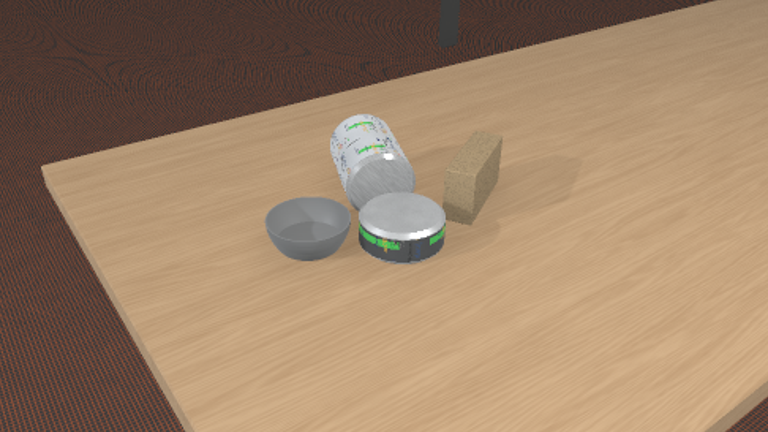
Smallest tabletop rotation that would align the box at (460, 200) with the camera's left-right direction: 66°
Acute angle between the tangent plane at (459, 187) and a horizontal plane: 90°
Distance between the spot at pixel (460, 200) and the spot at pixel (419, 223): 7.3 cm
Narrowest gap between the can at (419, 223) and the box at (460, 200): 1.9 cm
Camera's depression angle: 32°
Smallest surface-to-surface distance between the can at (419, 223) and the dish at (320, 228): 0.7 cm
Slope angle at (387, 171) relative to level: 90°
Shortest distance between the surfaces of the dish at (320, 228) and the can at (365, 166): 1.5 cm
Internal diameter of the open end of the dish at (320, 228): 8.1 cm
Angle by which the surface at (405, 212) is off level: 0°
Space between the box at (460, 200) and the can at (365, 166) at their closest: 3.1 cm
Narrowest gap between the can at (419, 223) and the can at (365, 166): 0.5 cm
